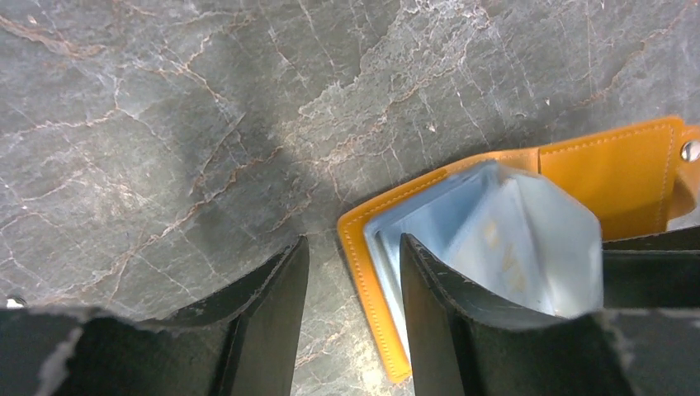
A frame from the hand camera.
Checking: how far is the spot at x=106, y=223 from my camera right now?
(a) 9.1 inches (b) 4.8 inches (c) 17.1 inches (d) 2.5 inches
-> (b)
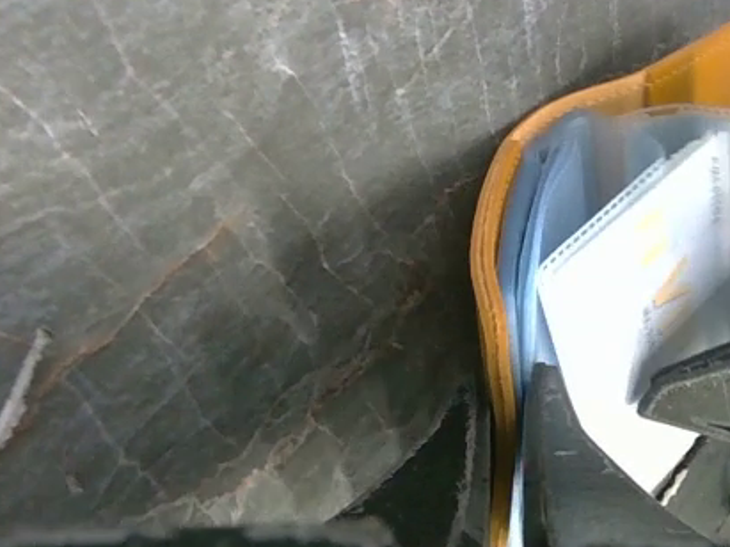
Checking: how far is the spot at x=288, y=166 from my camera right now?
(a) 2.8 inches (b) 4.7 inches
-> (b)
